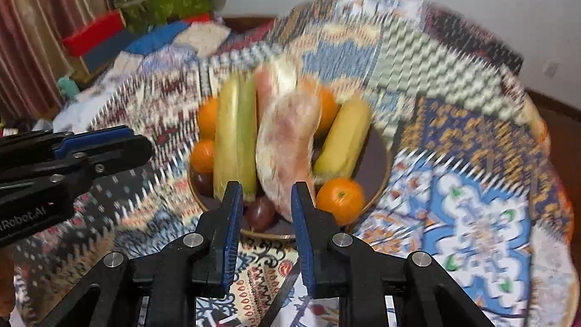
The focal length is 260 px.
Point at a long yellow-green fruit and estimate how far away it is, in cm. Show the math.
Position in the image: (234, 134)
Edge pixels: (215, 137), (256, 137)
Span in the image = 256 - 215 = 41 px
Real span ≈ 3.4 cm
Distance from the camera = focal length * real span / span in the image = 260 * 3.4 / 41 = 21.6 cm
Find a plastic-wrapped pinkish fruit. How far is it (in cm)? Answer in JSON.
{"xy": [286, 143], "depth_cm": 19.8}
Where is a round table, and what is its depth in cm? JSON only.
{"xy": [483, 168], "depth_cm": 19.6}
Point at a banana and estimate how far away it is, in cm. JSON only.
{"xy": [346, 138], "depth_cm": 22.0}
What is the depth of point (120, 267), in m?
0.059
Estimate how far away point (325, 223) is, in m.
0.086
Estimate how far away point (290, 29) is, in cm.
55.5
